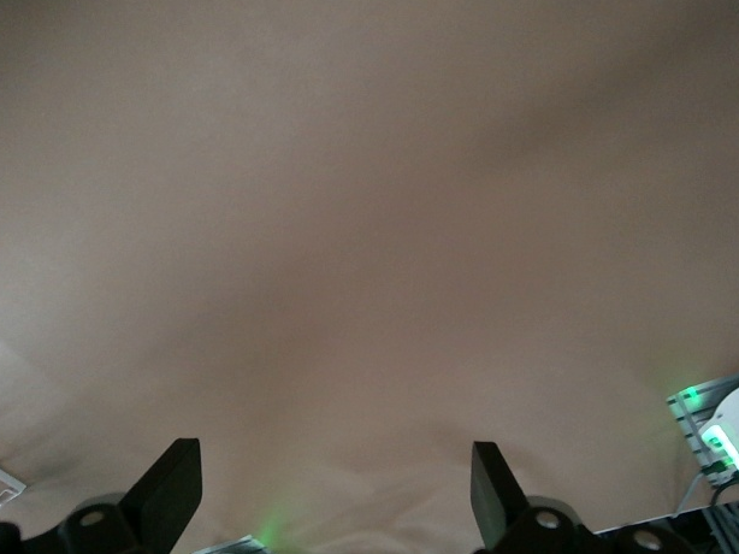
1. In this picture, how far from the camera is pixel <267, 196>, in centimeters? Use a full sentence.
Relative to the camera, pixel <267, 196> sits at a depth of 57.0 cm.
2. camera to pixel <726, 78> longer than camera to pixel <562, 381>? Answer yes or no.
no
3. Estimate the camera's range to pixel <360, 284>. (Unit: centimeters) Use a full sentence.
The range from the camera to pixel <360, 284> is 61.7 cm.
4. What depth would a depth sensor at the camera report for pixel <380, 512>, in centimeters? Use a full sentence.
In camera coordinates, pixel <380, 512> has a depth of 87.0 cm.
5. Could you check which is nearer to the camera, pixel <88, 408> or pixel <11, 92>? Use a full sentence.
In this photo, of pixel <88, 408> and pixel <11, 92>, the one closer to the camera is pixel <11, 92>.
